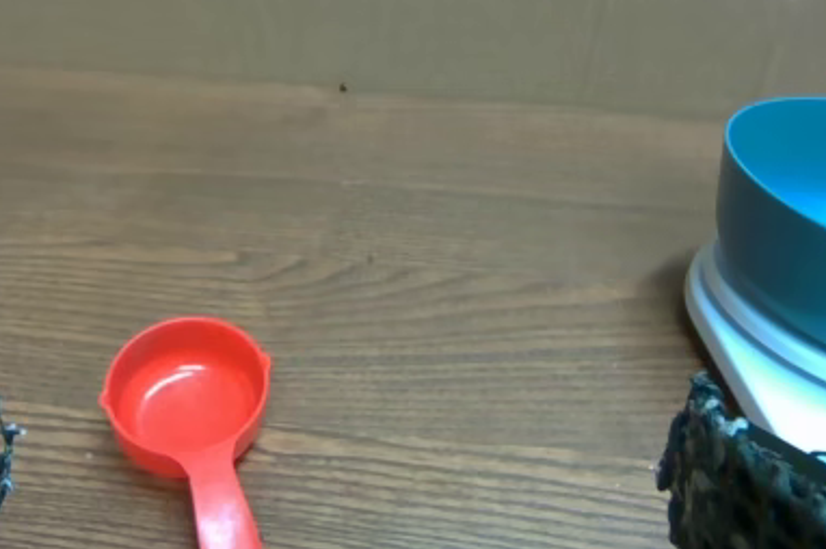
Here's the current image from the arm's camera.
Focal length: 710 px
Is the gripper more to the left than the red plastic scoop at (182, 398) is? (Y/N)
N
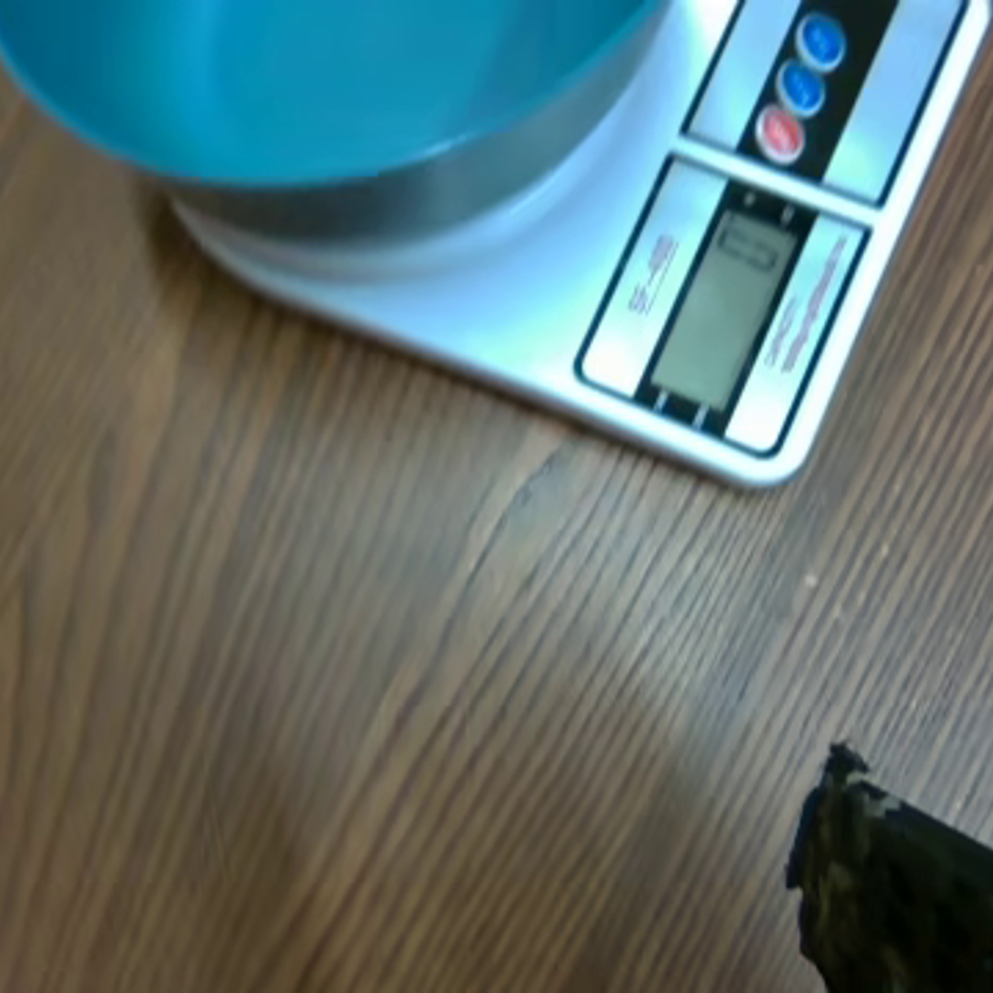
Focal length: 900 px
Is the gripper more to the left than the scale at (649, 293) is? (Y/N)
Y
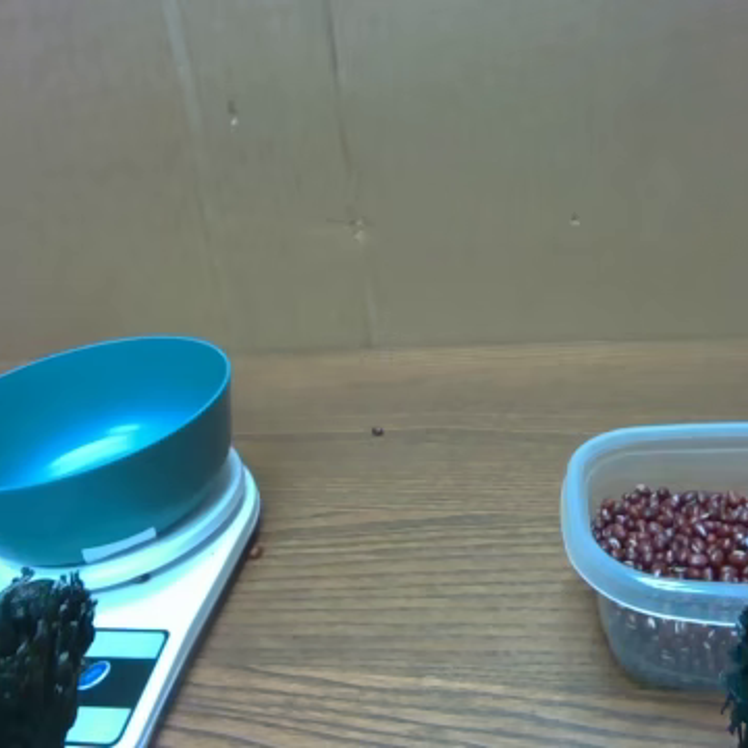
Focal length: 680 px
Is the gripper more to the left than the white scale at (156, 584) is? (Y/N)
N
